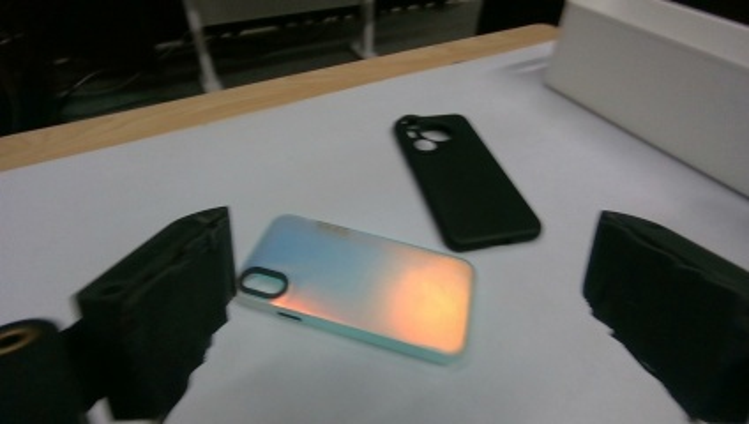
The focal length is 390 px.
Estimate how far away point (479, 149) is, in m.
0.345
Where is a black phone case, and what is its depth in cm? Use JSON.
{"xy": [483, 212], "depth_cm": 28.9}
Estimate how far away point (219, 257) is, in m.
0.083
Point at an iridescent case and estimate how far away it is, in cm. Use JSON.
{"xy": [380, 290], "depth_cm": 23.9}
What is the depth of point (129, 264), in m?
0.067
